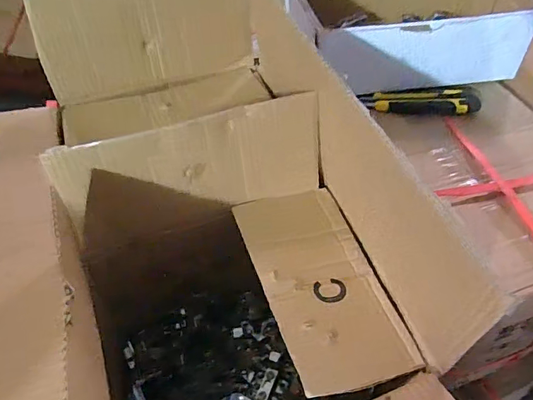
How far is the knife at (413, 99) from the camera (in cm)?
61.5
